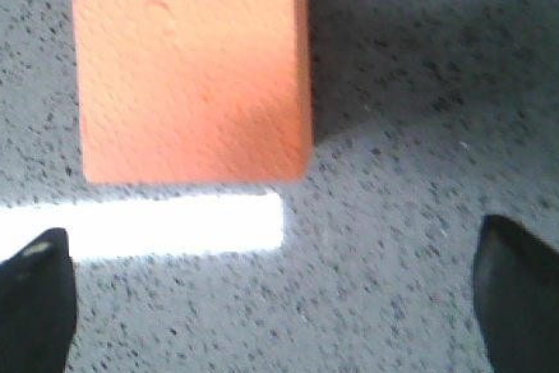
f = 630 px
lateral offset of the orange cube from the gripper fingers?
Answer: Left by 2.5 centimetres.
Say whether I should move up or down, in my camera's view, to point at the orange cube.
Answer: Up.
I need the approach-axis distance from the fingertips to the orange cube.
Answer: 6.4 centimetres.
